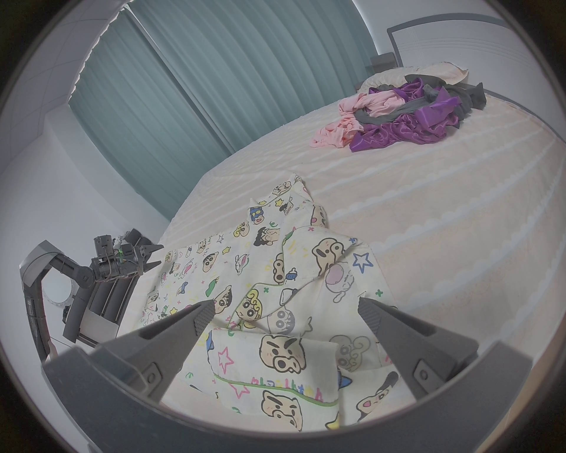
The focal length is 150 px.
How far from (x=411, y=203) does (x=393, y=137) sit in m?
0.211

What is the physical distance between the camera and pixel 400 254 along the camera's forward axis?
0.150m

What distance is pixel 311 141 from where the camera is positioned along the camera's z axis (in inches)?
18.88

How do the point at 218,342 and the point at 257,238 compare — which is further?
the point at 257,238

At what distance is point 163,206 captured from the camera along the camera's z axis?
197.4 centimetres

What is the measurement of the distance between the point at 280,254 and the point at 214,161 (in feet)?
5.706

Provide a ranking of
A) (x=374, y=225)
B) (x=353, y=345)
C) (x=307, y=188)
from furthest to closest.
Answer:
(x=307, y=188), (x=374, y=225), (x=353, y=345)

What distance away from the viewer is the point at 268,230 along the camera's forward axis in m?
0.286

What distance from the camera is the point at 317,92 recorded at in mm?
1097

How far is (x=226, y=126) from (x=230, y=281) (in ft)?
5.127

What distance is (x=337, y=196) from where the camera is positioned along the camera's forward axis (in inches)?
10.28

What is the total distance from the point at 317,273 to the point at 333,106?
1042 millimetres

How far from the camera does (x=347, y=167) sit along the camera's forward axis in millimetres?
303

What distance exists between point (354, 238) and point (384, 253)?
1.61 inches

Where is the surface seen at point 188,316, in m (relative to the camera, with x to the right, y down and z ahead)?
(-0.047, 0.045, 0.062)

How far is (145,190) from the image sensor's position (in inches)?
68.25

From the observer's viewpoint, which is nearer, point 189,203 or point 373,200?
point 373,200

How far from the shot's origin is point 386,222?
18.5cm

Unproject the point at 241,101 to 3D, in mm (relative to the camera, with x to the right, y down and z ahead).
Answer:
(-379, -1147, 1127)

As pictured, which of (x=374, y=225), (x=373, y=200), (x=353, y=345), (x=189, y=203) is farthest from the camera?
(x=189, y=203)

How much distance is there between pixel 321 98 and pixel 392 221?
5.038ft

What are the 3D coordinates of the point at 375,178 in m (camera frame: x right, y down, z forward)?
(0.167, -0.086, 0.243)

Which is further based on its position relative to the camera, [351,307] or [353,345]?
[351,307]
